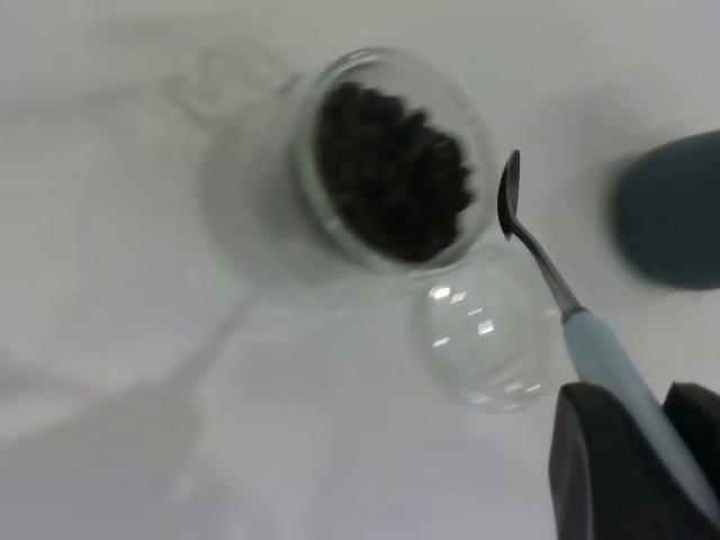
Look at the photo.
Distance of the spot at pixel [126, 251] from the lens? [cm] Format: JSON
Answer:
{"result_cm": 28.5}
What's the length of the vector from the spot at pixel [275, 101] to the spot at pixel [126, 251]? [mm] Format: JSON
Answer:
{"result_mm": 104}
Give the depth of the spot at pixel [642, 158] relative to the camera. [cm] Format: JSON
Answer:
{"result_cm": 44.2}
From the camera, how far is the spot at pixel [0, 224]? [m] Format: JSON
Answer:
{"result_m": 0.263}
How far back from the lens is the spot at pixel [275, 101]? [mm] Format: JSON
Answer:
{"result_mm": 333}
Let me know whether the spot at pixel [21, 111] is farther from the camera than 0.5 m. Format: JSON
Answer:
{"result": false}
